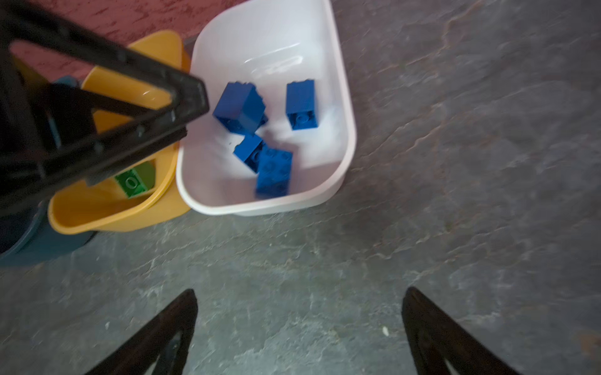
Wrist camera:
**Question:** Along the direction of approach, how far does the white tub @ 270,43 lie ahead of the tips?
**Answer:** 28.0 centimetres.

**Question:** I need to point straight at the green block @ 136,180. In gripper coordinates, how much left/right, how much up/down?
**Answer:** 20.0 centimetres left and 3.1 centimetres down.

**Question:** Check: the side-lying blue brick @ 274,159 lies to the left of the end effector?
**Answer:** Yes.

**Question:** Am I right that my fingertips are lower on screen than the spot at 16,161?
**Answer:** Yes.

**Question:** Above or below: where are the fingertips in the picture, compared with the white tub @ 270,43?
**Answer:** Below.

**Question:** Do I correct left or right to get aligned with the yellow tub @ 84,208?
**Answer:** Left.

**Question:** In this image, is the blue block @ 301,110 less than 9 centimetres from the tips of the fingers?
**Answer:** No.

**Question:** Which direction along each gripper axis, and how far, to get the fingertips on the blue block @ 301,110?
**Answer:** 0.8 centimetres right, 5.1 centimetres up and 16.6 centimetres forward.

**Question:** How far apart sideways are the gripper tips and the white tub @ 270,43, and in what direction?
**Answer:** 3.3 centimetres left.

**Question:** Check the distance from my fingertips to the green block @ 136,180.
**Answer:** 27.1 centimetres.

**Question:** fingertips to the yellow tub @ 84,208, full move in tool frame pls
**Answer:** 24.8 centimetres left, 5.2 centimetres down and 15.0 centimetres forward.

